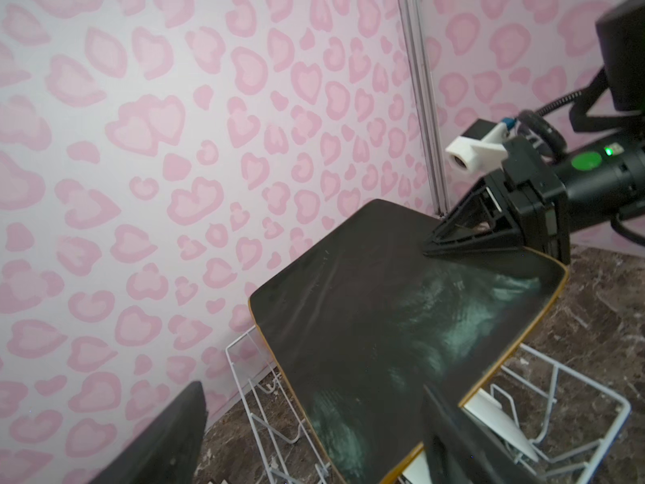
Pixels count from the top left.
Comparing the spot at pixel <358, 424> and the dark brown square plate located at <393, 327>, the smaller distance from the camera belongs to the spot at pixel <358, 424>.
distance from the spot at pixel <461, 345> to the dark brown square plate located at <393, 327> is roughly 49 millimetres
Along the camera's viewing axis, the spot at pixel <461, 345> is 191 millimetres out.
The depth of the spot at pixel <362, 17> is 589 millimetres.
The spot at pixel <237, 189> appears at a camera distance of 516 millimetres.
